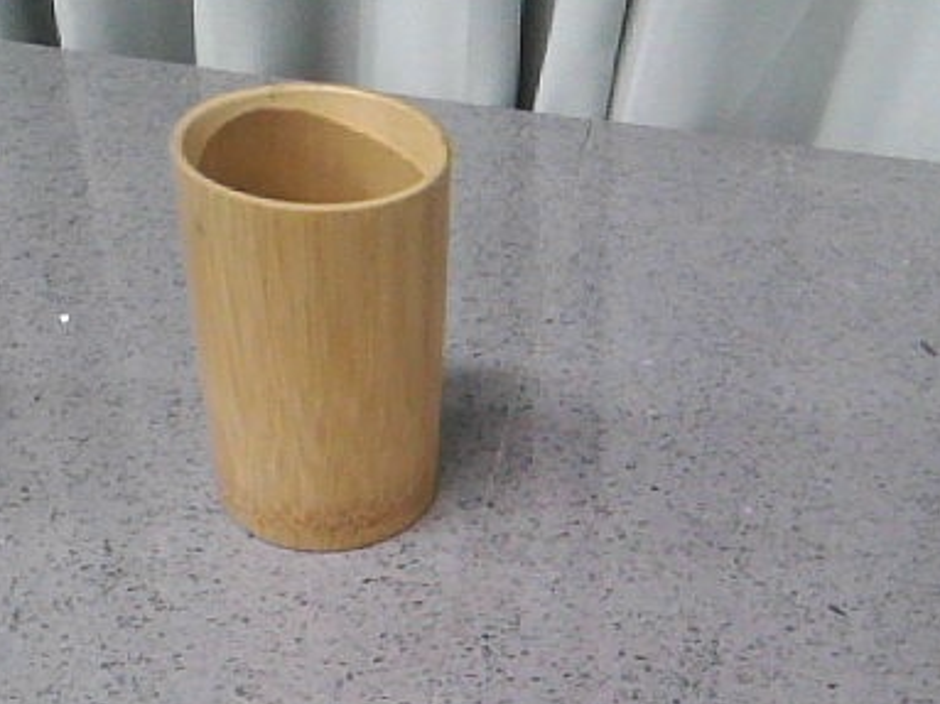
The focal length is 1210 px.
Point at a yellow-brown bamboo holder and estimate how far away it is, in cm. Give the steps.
Location: (315, 185)
Edge pixels: (310, 84), (310, 548)
Size in the image = 548 - 84 = 464 px
True size ≈ 14.8 cm
Depth = focal length * true size / size in the image = 1210 * 14.8 / 464 = 38.6 cm
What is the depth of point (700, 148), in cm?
65.7
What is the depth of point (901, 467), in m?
0.459
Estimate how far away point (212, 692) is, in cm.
36.0
